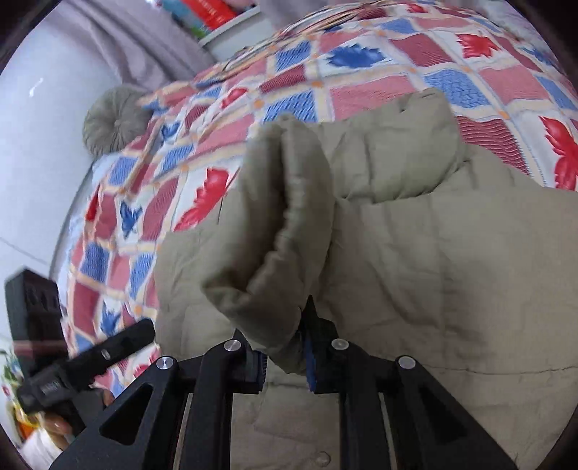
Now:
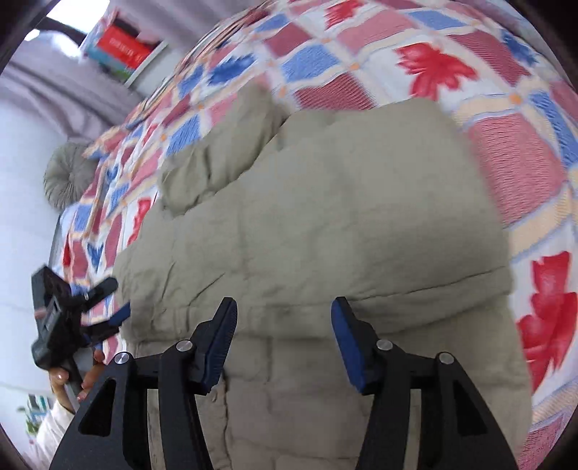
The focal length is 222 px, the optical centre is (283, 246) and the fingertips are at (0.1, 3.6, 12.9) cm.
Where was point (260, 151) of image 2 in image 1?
[445, 177]
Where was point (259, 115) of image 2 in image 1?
[453, 134]
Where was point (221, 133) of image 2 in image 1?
[401, 131]
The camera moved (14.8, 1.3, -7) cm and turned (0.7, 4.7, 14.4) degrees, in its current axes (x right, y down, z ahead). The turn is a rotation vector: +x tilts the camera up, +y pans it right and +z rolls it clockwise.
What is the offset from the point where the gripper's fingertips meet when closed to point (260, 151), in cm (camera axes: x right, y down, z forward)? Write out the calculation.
Same point in image 1: (445, 177)
Lens distortion: too large to triangulate
Depth by eye ≈ 24.7 cm
Right of the camera ≈ -2.7 cm
Down from the camera ≈ -11.3 cm
From the fingertips = (right, down, depth) − fingertips = (-2.7, -11.3, 24.7) − (0.1, 3.6, 12.9) = (-2.8, -14.9, 11.8) cm
Would the fingertips close on that exact spot? no
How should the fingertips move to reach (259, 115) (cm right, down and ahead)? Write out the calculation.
Same point in image 1: (453, 134)
Lens distortion: too large to triangulate
Depth by eye ≈ 23.1 cm
Right of the camera ≈ -2.8 cm
Down from the camera ≈ -15.6 cm
From the fingertips = (right, down, depth) − fingertips = (-2.8, -15.6, 23.1) − (0.1, 3.6, 12.9) = (-2.9, -19.2, 10.2) cm
Would the fingertips close on that exact spot? no
